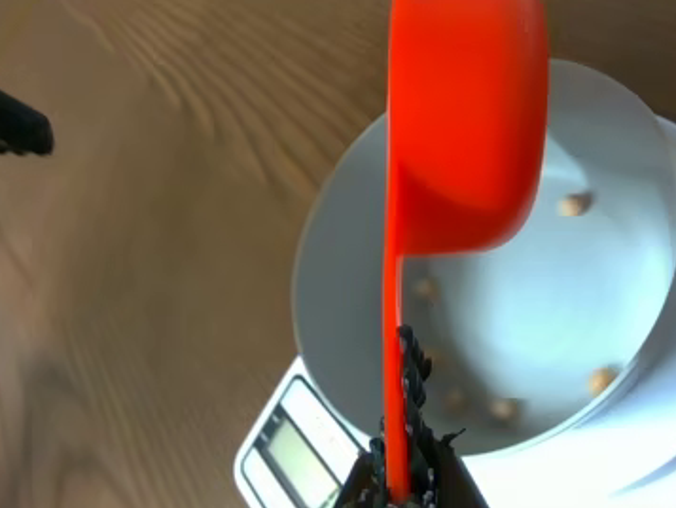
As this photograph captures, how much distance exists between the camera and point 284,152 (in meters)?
0.38

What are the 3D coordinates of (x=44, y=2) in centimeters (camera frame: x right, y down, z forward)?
(-34.1, -29.3, 76.1)

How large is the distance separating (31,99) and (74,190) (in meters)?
0.20

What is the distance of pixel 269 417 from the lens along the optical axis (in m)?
0.28

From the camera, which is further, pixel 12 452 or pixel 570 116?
pixel 12 452

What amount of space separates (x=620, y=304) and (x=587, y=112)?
5.7cm

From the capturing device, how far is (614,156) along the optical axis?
180 millimetres

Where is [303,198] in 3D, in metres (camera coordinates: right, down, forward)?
(-0.018, -0.031, 0.348)

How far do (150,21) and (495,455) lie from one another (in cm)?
53.0

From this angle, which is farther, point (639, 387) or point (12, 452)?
point (12, 452)

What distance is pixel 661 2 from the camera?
25.6 centimetres

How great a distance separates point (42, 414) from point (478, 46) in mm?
416

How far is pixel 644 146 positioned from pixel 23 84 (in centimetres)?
69.9

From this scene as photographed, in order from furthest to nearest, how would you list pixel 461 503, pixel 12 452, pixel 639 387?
pixel 12 452, pixel 639 387, pixel 461 503

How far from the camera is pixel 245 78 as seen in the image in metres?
0.43

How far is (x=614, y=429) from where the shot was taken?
169 millimetres

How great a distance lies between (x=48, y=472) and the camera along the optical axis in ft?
1.31

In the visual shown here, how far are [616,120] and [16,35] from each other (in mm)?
800

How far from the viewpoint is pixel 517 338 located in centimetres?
19.3

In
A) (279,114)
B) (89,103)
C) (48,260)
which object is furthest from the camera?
(89,103)

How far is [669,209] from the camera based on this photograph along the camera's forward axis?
14.8cm

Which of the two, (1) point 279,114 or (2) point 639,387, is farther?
(1) point 279,114

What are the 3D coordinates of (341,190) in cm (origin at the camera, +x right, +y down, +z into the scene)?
(0.2, -2.2, 21.4)
